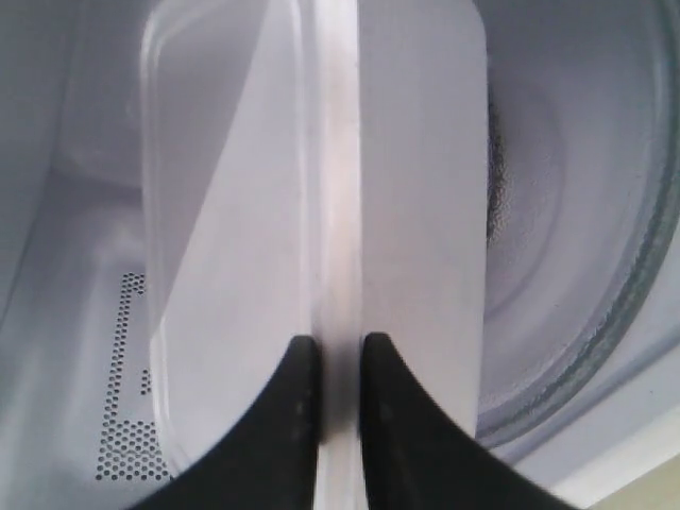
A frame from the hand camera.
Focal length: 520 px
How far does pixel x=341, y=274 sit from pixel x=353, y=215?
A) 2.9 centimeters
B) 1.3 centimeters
B)

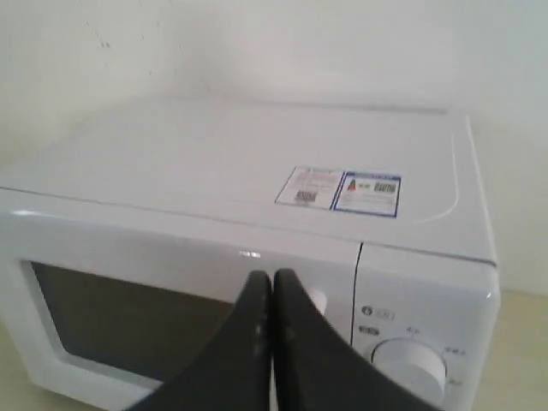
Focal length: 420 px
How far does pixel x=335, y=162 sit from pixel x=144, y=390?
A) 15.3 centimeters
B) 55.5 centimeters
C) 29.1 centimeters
C)

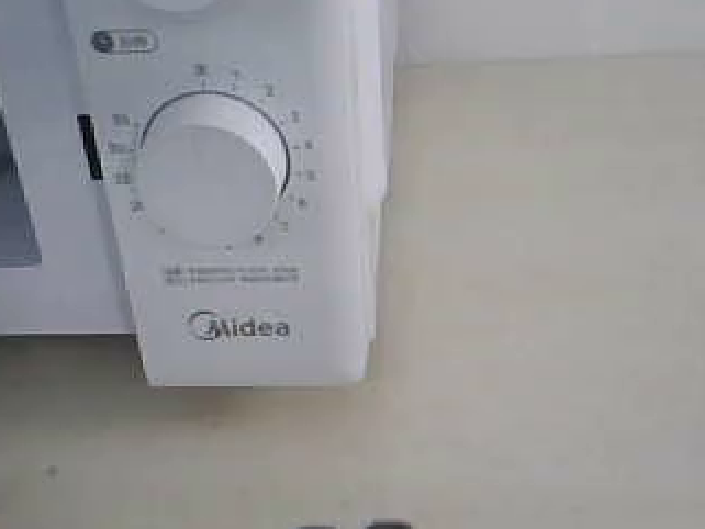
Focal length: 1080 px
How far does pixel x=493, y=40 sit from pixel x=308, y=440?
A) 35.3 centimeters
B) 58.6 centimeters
A)

